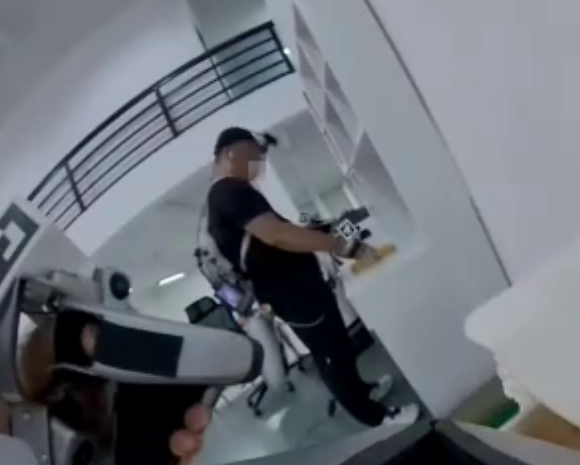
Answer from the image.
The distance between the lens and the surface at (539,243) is 69 cm.
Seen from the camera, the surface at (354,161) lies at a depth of 171 cm.
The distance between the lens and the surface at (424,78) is 96 cm.
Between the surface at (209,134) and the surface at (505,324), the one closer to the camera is the surface at (505,324).
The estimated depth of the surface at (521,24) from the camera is 44 cm.
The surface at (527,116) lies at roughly 54 cm from the camera.
